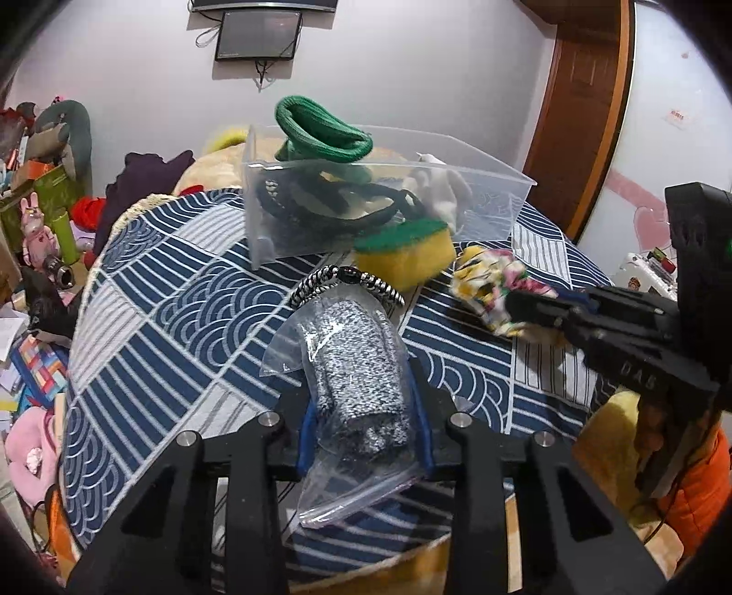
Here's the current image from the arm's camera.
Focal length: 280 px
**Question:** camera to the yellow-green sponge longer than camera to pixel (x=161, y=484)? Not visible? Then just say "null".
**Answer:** Yes.

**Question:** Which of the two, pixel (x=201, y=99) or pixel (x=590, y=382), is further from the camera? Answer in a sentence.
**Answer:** Comparing pixel (x=590, y=382) and pixel (x=201, y=99), the more distant object is pixel (x=201, y=99).

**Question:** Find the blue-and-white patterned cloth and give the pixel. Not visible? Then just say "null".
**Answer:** (x=182, y=320)

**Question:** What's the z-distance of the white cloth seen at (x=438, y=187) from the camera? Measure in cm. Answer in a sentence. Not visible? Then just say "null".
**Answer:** The camera is separated from the white cloth seen at (x=438, y=187) by 19.5 cm.

